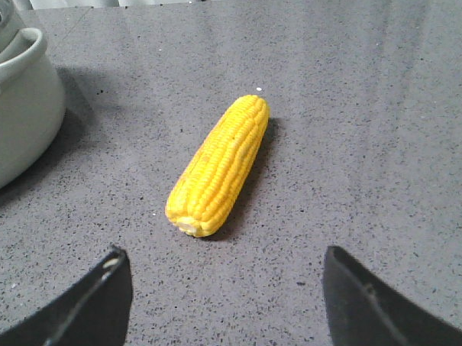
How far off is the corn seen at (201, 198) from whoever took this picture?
About 28.6 centimetres.
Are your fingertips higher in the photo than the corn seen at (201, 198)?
No.
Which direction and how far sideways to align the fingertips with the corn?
1.7 centimetres left.
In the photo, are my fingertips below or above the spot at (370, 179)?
Below.
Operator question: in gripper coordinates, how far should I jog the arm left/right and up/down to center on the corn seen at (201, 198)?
1.7 centimetres left, 4.9 centimetres down.
